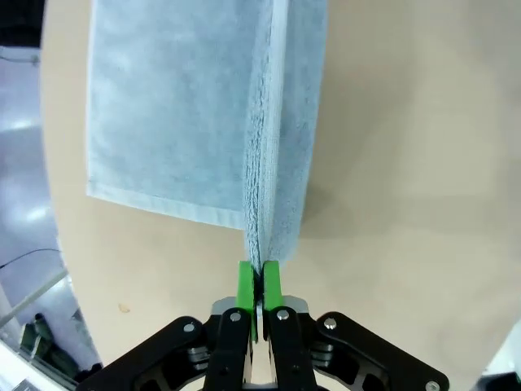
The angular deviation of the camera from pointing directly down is 23 degrees.
